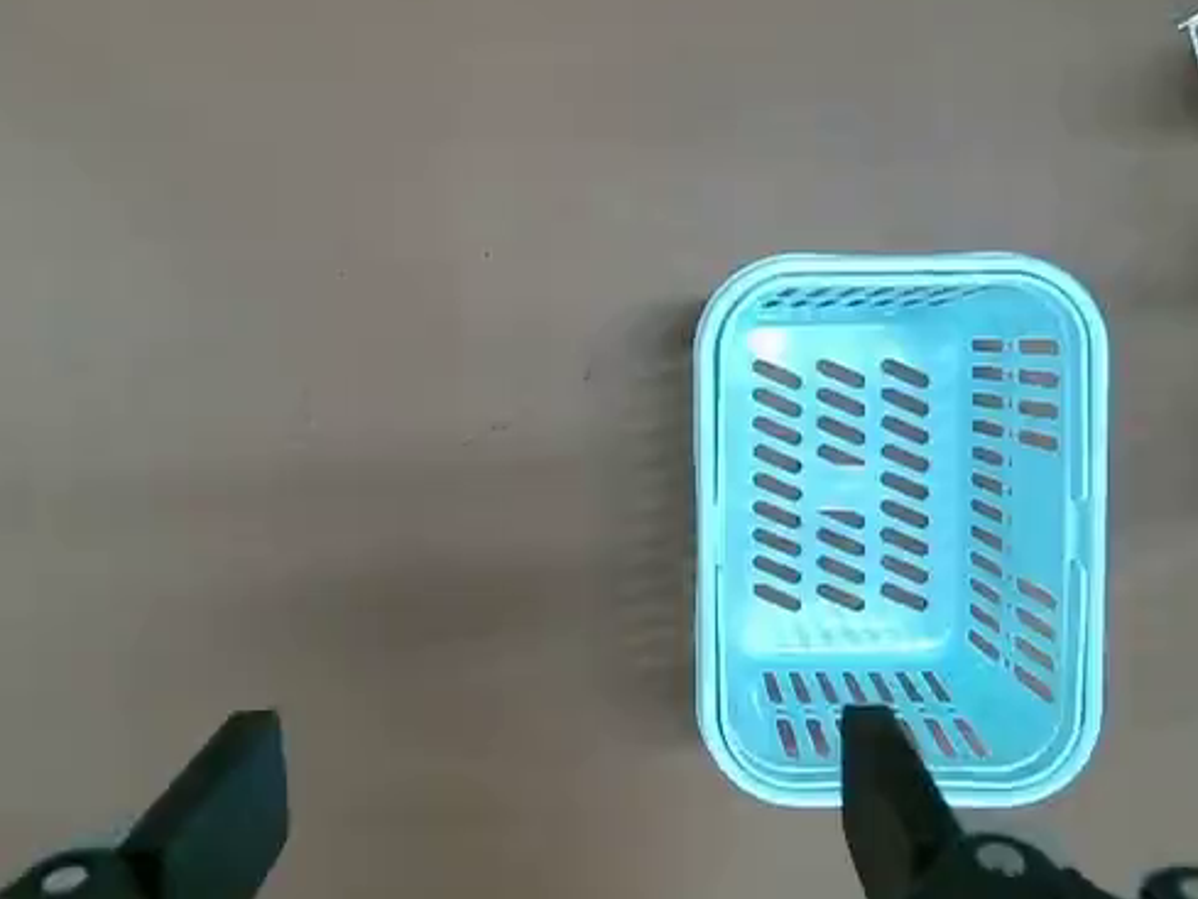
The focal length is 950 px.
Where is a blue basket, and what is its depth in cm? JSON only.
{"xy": [905, 420], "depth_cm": 61.1}
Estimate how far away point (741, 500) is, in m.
0.615
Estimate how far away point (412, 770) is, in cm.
63.0
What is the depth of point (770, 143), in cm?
60.9
